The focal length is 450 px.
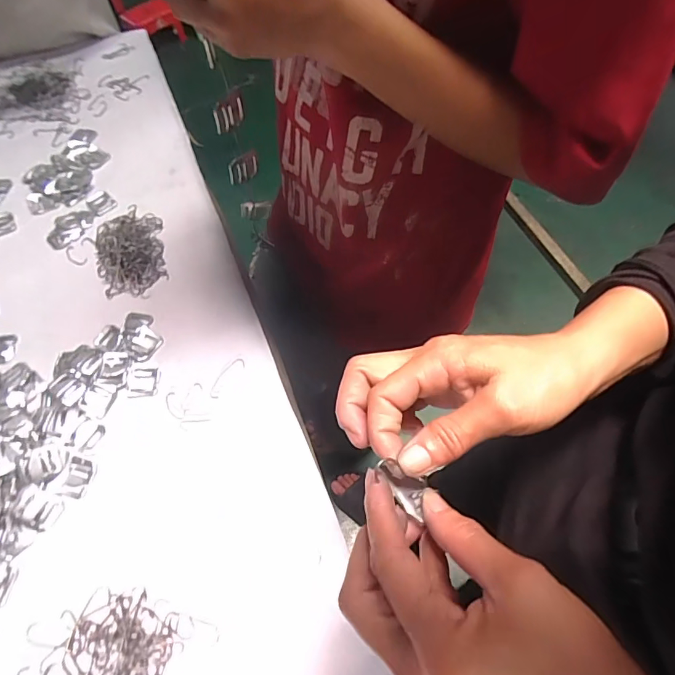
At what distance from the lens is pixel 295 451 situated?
42.1cm

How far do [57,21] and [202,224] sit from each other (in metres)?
0.472

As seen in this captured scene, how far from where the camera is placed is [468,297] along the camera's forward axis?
521 mm

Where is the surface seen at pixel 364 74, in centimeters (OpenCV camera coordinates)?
(1.8, -17.6, 30.0)

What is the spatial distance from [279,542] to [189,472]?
0.107 metres

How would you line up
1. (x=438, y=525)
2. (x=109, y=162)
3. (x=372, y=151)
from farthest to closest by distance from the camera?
(x=109, y=162)
(x=372, y=151)
(x=438, y=525)

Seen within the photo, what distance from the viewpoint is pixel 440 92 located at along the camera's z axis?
300 mm

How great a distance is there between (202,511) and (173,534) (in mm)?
29

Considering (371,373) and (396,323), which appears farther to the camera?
(396,323)

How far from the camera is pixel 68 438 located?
0.431 metres

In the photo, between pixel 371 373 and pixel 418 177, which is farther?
pixel 418 177

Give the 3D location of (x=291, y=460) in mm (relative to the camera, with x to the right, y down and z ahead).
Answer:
(-43, 115, 418)

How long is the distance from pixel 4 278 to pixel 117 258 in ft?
0.484

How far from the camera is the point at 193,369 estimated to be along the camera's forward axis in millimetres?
471

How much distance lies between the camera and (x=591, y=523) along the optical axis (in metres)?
0.271

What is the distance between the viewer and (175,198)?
0.593 metres

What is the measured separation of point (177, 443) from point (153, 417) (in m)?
0.038

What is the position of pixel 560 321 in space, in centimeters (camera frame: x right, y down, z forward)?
(72.3, -5.3, 146.0)

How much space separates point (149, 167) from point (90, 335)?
27.0cm

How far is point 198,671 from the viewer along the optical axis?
0.340 metres

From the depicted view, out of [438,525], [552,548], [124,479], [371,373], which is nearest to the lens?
[438,525]

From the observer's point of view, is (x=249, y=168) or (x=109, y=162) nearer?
(x=249, y=168)

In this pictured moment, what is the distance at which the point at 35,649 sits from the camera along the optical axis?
0.349 meters
